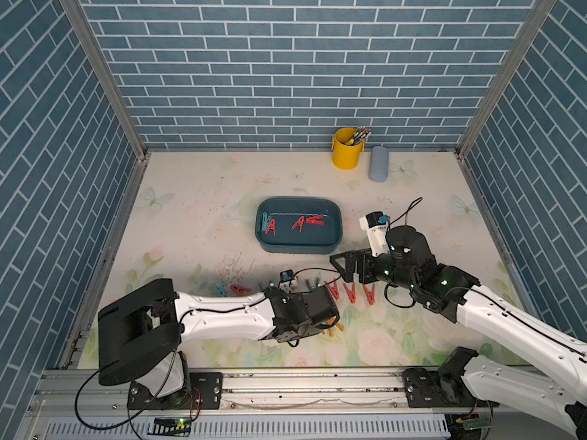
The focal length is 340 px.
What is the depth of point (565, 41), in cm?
81.0
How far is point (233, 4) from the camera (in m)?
0.872
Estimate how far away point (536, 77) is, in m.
0.915
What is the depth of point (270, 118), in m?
1.164
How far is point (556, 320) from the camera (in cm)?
84.7
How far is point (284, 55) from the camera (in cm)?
98.5
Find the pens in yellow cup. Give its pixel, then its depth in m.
(362, 134), 1.047 m
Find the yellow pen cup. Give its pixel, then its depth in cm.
(346, 157), 116.6 cm
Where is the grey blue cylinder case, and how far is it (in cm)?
(379, 156), 119.1 cm
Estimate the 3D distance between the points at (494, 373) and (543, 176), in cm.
54.6
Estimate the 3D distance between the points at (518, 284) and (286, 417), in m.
0.724
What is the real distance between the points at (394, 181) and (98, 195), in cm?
93.2
